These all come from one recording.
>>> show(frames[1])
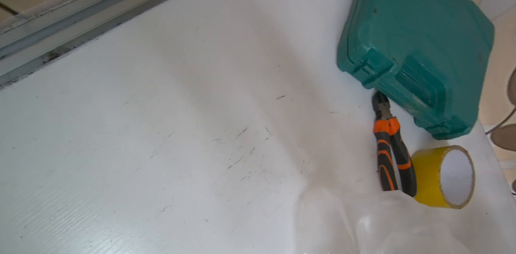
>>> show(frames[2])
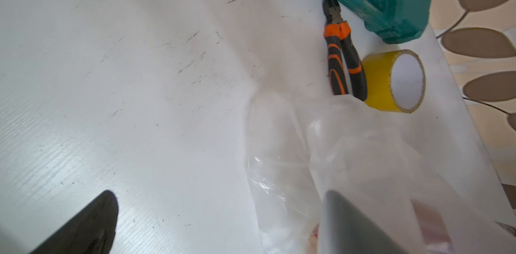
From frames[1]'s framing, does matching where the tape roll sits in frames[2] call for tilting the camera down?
yes

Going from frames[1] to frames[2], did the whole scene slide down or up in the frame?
up

